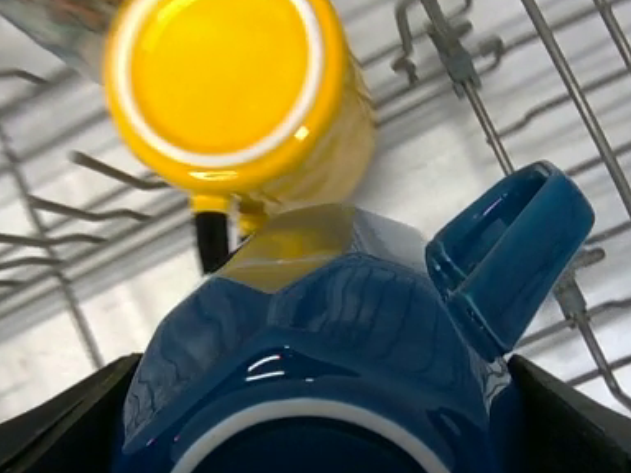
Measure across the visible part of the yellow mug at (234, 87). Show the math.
Physical size ~ 7.9 cm
Edges: (119, 130), (347, 46)
Size in the image = sqrt((347 - 119)**2 + (130 - 46)**2) = 243 px
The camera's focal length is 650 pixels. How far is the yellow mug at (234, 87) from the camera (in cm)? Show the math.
Distance from the camera = focal length * physical size / size in the image = 650 * 7.9 / 243 = 21.1 cm
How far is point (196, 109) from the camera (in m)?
0.21
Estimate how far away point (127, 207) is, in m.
0.35
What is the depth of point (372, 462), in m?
0.10
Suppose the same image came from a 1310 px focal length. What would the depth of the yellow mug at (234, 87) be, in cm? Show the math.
Distance from the camera = focal length * physical size / size in the image = 1310 * 7.9 / 243 = 42.6 cm
